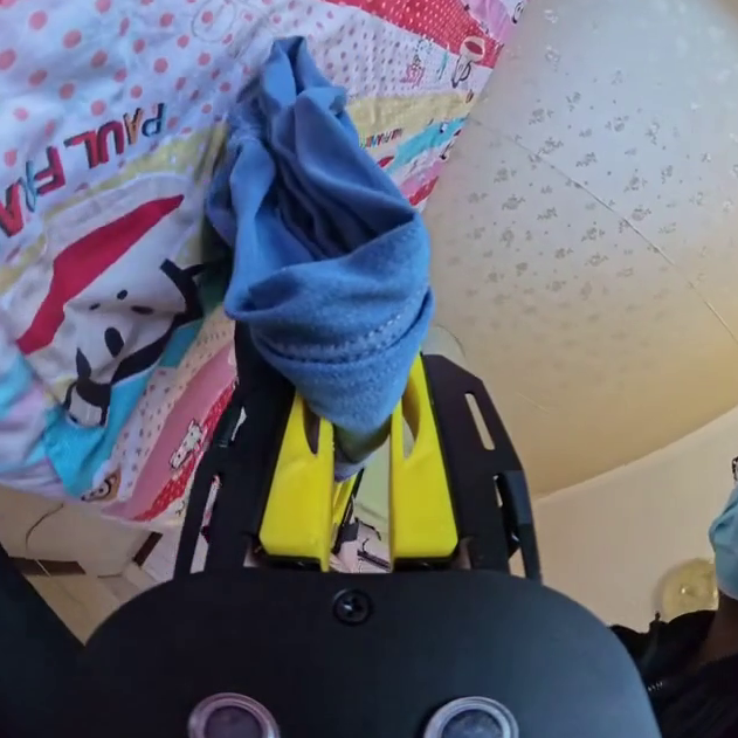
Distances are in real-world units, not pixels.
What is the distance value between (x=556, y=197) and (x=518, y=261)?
0.366 metres

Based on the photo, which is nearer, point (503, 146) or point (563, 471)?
point (503, 146)

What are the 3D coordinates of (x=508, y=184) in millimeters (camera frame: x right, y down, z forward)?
(605, -789, 1218)

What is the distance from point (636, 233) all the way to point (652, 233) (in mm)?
75

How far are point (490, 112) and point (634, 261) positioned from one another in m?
0.918

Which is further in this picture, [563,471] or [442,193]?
[563,471]

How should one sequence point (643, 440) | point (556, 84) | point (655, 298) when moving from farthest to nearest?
point (643, 440) > point (655, 298) > point (556, 84)

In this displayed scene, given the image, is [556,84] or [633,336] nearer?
[556,84]

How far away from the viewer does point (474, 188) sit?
4.246ft

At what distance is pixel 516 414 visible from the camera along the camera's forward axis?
220.8 centimetres

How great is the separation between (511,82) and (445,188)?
56.1 centimetres

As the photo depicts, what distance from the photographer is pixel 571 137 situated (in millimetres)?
962

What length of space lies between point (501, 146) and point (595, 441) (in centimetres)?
207.1

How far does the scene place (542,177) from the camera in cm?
113.3

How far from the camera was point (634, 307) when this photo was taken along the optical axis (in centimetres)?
131.7

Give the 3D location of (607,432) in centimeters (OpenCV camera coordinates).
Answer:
(167.9, 46.2, 196.3)

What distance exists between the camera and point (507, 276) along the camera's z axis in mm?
1539

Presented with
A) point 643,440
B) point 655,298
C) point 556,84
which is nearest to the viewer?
point 556,84

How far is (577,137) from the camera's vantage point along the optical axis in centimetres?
95.1

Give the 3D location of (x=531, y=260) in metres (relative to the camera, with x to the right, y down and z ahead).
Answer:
(0.783, -0.513, 1.424)

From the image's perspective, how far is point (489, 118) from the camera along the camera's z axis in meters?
1.045

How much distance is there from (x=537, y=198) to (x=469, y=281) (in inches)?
22.00

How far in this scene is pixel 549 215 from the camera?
4.055 feet
